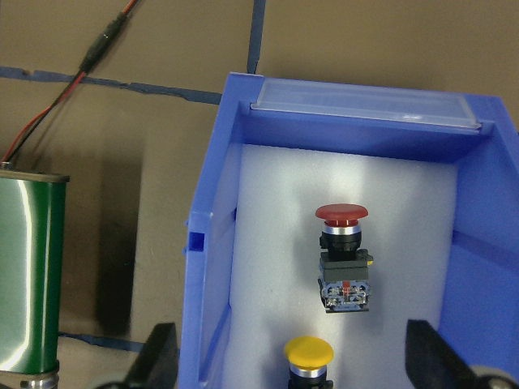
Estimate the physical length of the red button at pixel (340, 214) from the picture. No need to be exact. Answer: Approx. 4 cm.
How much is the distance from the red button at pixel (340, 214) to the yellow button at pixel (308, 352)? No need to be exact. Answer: Approx. 11 cm.
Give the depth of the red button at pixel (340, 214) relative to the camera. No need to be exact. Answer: Approx. 27 cm.
